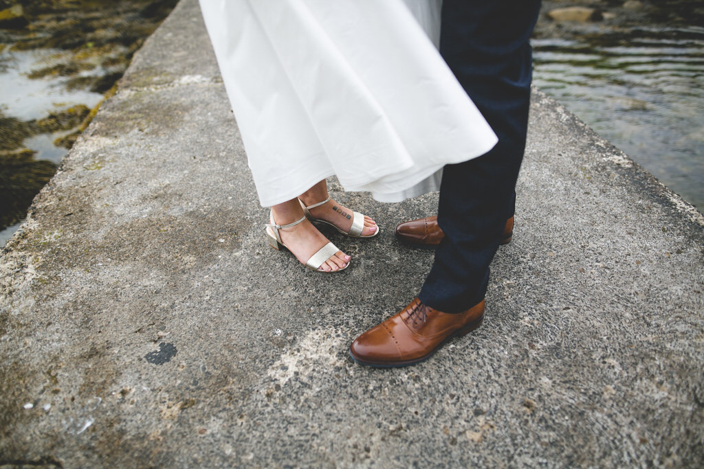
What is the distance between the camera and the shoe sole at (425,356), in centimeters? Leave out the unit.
86.0
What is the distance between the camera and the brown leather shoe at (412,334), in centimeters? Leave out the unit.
85.8
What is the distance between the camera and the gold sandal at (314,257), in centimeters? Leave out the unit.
103.5
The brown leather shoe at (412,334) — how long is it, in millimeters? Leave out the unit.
262
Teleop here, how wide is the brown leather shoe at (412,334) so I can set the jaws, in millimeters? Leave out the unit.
103
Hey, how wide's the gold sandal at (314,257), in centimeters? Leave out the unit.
8.8
